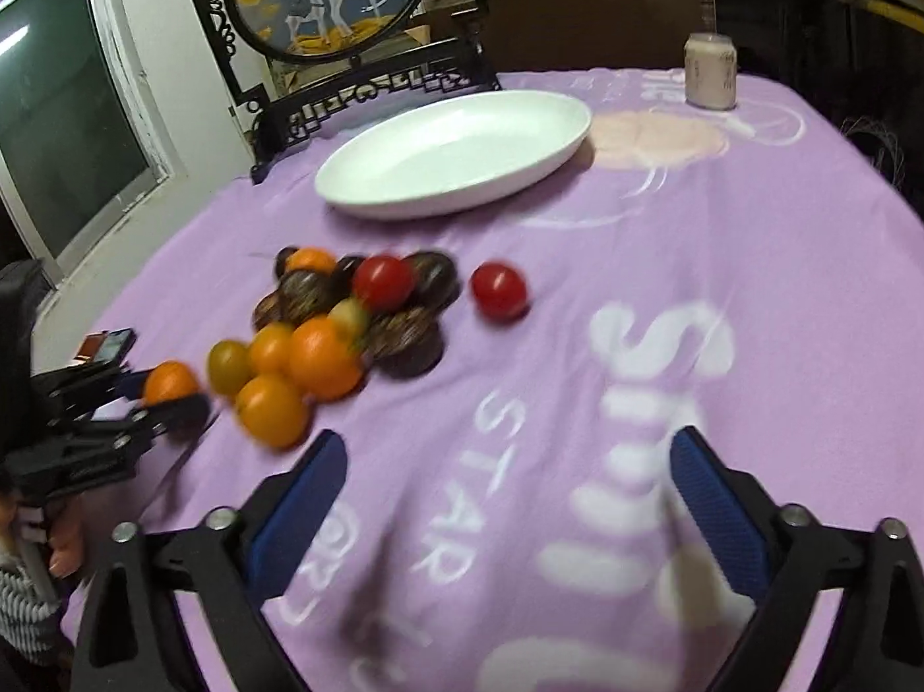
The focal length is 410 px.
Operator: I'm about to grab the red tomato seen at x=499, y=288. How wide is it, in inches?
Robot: 1.0 inches
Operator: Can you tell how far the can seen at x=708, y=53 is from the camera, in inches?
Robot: 13.6 inches
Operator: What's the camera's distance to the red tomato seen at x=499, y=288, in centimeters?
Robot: 19.9 centimeters
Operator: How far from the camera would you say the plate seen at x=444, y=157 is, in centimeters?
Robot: 37.3 centimeters
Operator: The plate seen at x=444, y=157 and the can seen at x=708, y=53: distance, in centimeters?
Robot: 32.2 centimeters
